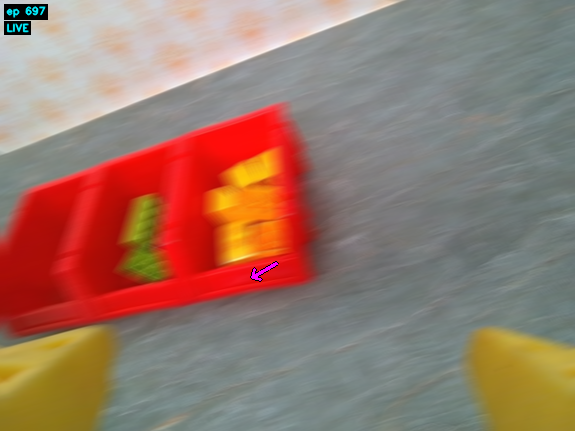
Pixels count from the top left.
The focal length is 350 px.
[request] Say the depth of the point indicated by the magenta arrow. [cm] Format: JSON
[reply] {"result_cm": 31.8}
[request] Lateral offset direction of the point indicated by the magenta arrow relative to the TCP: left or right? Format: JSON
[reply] {"result": "left"}
